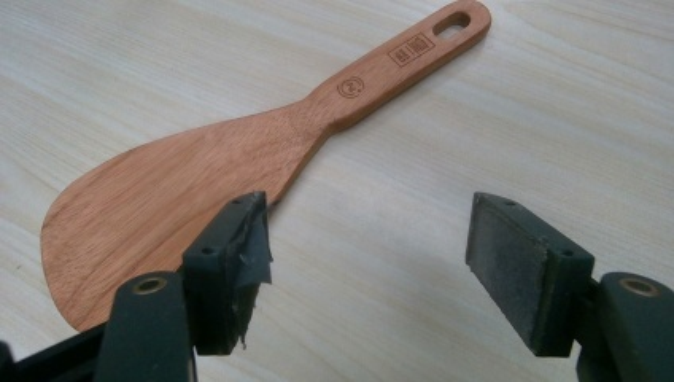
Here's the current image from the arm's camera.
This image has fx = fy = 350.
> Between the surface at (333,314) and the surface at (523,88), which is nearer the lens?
surface at (333,314)
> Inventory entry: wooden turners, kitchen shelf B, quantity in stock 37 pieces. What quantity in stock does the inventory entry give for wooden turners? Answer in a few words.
37 pieces
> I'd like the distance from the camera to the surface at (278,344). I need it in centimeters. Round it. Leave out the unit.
13
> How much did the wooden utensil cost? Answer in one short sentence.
I can't tell its price from the photo.
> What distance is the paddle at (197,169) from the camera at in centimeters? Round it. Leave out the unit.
15
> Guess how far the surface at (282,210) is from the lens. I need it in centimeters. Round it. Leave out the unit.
15
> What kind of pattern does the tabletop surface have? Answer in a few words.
Pale wood grain
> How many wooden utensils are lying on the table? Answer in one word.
One
